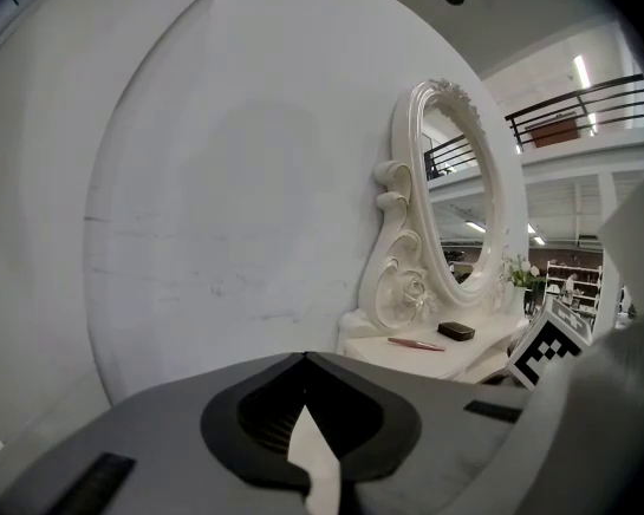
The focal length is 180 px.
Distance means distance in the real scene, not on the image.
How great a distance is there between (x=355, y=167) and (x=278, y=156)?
0.482ft

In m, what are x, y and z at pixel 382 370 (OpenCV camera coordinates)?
(0.032, 0.057, 0.081)

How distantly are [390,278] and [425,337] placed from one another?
6.00 inches

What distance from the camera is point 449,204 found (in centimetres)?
345.4

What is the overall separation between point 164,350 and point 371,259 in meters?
0.404

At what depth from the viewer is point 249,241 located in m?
0.265

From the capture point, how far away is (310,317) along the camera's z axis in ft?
0.999

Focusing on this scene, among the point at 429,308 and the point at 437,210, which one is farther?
the point at 437,210

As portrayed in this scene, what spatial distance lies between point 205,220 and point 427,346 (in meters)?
0.423

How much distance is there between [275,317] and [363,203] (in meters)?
0.262

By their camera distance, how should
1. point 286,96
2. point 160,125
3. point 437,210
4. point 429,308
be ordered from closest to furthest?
point 160,125 < point 286,96 < point 429,308 < point 437,210

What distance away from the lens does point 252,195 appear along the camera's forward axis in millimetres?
263

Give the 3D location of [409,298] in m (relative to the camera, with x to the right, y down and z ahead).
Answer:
(0.161, 0.074, 0.308)

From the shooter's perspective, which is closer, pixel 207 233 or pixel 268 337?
pixel 207 233

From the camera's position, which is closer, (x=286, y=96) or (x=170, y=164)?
(x=170, y=164)

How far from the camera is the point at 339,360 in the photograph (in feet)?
0.311

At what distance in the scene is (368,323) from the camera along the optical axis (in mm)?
301

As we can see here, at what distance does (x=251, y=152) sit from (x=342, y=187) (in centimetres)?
17.1

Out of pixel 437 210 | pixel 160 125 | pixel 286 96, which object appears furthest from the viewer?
pixel 437 210

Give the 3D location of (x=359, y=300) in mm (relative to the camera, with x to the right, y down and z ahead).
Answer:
(71, 80, 323)

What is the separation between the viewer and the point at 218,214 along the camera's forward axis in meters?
0.246

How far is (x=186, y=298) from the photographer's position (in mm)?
231

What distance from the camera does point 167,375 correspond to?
0.213m
